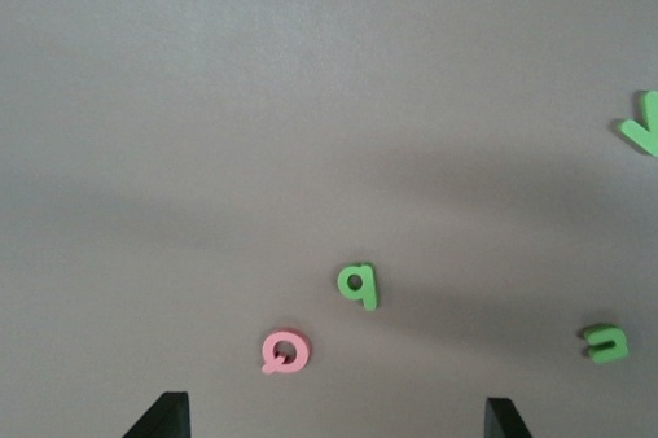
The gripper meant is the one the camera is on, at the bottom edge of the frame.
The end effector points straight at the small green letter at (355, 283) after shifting 0.0 cm right and 1.0 cm up.
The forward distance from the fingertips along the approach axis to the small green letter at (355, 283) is 18.5 cm.
